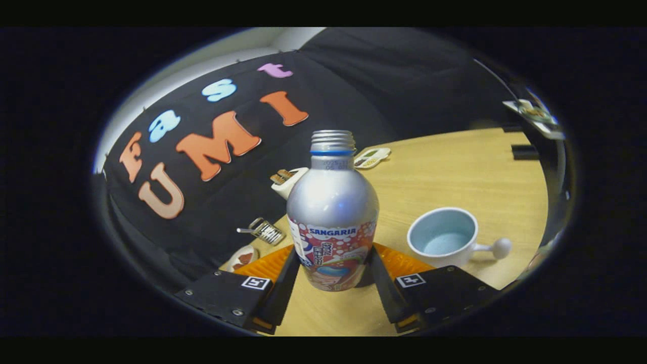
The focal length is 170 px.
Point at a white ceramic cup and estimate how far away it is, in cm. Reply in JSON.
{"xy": [443, 231], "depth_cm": 15.8}
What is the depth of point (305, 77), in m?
0.621
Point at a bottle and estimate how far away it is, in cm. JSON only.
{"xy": [333, 205], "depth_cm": 9.3}
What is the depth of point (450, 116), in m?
0.457
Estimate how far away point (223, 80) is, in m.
0.481
